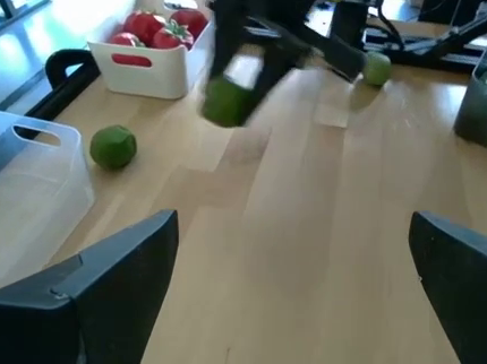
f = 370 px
Prompt: If the image is cropped to the columns between its right edge and the red tomato at (187, 17)'s center, is the green fruit at (112, 150)'s center inside the crop?
Response: no

Prompt: A hand reaching in from which edge of the photo is less likely to knock the green fruit at (112, 150), left or right?
Response: right

